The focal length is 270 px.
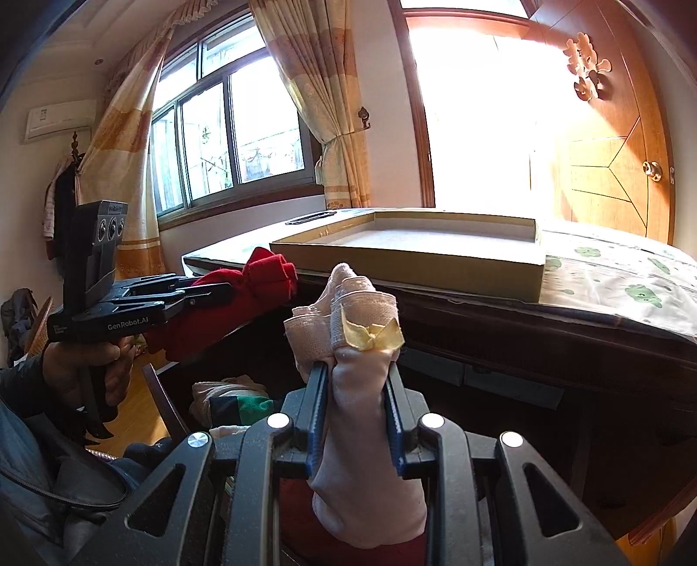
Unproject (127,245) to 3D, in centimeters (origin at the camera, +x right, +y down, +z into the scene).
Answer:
(-155.6, -37.3, 133.4)

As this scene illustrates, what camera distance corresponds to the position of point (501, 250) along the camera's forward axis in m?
0.29

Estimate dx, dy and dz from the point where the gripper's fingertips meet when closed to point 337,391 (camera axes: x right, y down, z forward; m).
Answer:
(-0.006, -0.004, -0.040)

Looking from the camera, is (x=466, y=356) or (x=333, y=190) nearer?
(x=466, y=356)

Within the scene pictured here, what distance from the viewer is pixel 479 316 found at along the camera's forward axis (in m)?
0.17

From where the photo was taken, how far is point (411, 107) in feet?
3.53

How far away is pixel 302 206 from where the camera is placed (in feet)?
4.53

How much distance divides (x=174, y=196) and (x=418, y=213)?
2101mm

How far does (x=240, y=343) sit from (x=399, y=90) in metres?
1.40

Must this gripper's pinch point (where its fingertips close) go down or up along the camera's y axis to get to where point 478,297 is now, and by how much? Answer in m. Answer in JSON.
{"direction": "up", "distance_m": 0.037}

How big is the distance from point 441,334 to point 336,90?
1391 mm

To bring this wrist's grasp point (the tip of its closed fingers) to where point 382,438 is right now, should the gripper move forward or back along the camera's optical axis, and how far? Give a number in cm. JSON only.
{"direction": "back", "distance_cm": 4.5}

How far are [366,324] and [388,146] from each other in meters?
1.35

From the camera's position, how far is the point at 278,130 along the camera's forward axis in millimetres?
1345

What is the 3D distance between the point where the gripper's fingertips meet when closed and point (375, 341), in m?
0.04

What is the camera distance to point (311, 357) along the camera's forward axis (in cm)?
10.3

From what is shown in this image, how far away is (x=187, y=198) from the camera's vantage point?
162.6 centimetres

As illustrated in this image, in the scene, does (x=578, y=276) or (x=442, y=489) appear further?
(x=578, y=276)

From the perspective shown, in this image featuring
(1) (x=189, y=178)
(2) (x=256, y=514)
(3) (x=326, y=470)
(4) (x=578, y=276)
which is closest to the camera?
(2) (x=256, y=514)

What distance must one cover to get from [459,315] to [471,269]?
34mm

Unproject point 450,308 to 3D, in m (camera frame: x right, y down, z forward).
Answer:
(0.071, 0.007, 0.182)

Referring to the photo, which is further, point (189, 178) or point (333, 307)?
point (189, 178)

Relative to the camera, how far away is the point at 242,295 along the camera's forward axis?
0.21m

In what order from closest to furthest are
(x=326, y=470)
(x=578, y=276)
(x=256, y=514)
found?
(x=256, y=514)
(x=326, y=470)
(x=578, y=276)

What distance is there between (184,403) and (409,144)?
1366 mm

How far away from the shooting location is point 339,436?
8.7 centimetres

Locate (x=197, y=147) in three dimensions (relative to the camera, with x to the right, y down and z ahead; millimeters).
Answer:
(-1154, -1129, 1501)
